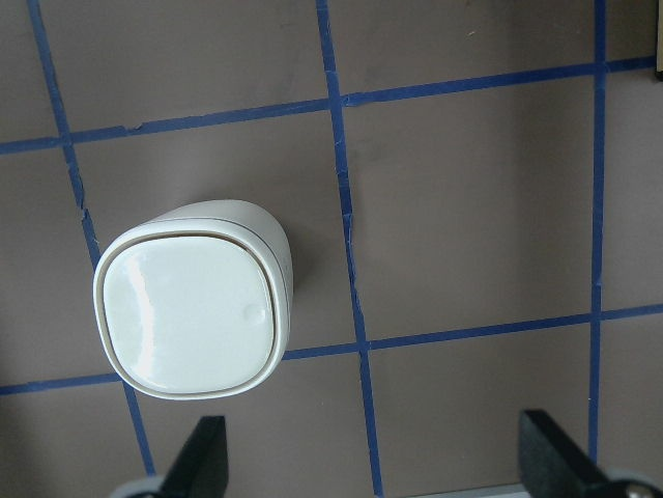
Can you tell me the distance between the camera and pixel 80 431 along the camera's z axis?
0.51 meters

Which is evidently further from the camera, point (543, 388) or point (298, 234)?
point (543, 388)

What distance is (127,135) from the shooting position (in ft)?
1.40

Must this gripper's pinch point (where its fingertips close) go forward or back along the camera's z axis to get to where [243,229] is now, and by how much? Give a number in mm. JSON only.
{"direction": "forward", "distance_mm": 163}

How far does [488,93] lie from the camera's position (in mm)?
427

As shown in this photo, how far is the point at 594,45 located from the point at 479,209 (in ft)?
0.56

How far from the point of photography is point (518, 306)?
48.0cm

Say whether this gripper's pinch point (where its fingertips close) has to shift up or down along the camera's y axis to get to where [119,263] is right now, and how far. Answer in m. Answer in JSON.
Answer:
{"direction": "up", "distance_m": 0.049}

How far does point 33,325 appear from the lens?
473 mm

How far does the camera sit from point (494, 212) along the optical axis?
0.46 meters

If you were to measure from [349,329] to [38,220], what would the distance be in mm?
312

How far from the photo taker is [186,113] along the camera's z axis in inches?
16.72

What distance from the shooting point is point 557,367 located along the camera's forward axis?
499mm

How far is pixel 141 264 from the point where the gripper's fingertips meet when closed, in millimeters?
217

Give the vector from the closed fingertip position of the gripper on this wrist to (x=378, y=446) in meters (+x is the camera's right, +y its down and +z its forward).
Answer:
(0.033, 0.157, 0.359)

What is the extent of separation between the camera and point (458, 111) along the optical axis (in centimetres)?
43.0

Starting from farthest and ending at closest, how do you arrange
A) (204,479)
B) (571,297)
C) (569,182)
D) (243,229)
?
(571,297) > (569,182) > (243,229) > (204,479)

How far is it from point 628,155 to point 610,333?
0.18m

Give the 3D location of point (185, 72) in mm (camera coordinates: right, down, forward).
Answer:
(-132, -151, 416)

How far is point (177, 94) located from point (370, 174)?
185mm

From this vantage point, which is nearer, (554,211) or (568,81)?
(568,81)

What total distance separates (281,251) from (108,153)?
7.58 inches

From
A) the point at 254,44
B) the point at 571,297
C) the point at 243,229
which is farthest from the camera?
the point at 571,297

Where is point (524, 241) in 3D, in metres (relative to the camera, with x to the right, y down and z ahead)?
(0.181, -0.004, 0.463)

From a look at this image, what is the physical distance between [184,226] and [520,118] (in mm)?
308

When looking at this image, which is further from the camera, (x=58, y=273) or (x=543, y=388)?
(x=543, y=388)

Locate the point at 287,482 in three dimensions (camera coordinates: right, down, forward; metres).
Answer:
(-0.056, 0.262, 0.528)
